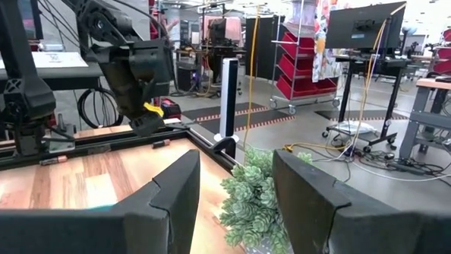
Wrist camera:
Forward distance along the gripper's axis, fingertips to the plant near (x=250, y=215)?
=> 4.6 in more.
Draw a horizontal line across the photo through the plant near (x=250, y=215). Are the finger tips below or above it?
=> In the photo, the finger tips are above the plant near (x=250, y=215).
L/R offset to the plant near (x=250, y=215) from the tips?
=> It's 1.2 in right.
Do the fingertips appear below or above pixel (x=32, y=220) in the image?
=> The fingertips appear above pixel (x=32, y=220) in the image.
